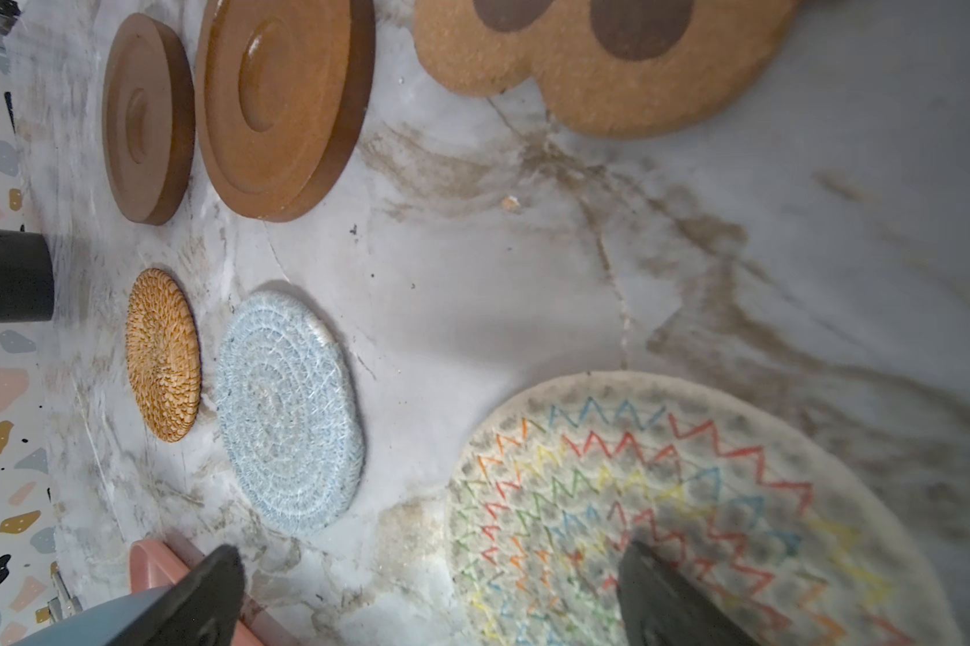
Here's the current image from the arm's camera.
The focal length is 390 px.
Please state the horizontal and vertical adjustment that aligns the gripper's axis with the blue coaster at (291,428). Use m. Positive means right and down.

[-0.061, 0.023]

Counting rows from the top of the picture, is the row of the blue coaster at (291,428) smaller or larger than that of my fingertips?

smaller

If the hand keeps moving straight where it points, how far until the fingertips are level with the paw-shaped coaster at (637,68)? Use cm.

4.1

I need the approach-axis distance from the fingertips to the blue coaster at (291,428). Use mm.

78

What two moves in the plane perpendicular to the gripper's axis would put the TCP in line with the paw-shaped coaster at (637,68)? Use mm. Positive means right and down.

[47, -100]

